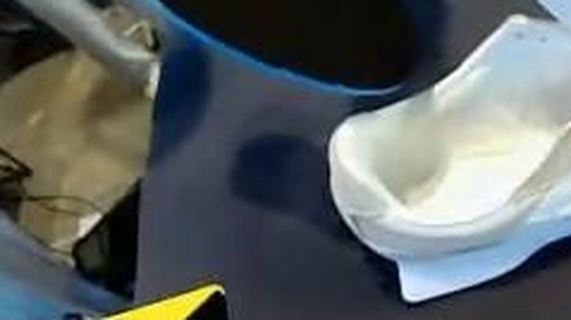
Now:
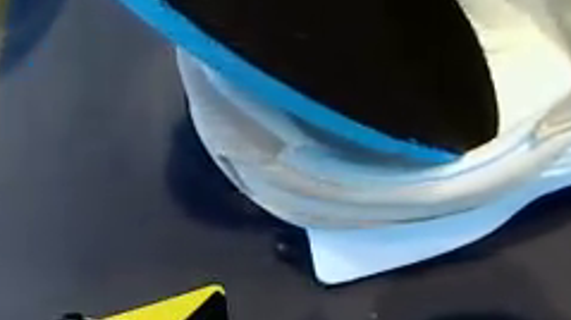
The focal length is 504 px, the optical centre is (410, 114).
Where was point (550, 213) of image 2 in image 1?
[556, 254]
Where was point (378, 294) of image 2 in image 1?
[444, 308]
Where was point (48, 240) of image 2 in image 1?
[204, 281]
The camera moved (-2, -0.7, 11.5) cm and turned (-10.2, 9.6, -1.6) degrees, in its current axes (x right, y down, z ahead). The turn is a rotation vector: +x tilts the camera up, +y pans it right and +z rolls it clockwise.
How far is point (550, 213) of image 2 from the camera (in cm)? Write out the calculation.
Same point in image 1: (556, 254)
Lens distortion: too large to triangulate
Depth by eye ~ 19.8 cm
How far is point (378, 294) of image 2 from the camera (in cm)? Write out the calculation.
Same point in image 1: (444, 308)
Lens distortion: too large to triangulate
Depth by eye ~ 19.3 cm
